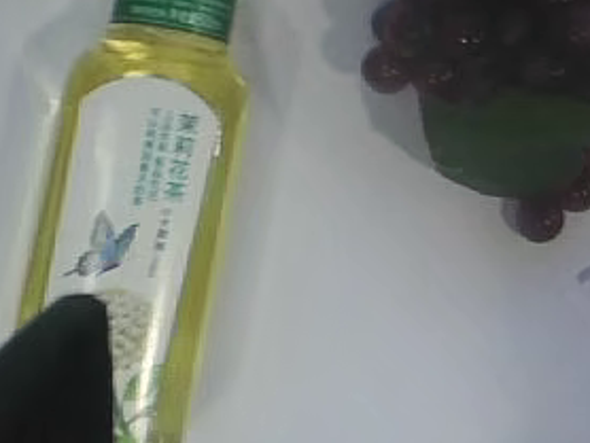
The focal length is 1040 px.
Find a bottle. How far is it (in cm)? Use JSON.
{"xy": [155, 98], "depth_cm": 32.9}
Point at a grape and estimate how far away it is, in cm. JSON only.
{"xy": [383, 71], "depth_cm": 37.3}
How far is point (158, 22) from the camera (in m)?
0.342
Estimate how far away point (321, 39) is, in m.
0.402
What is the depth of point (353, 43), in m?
0.405
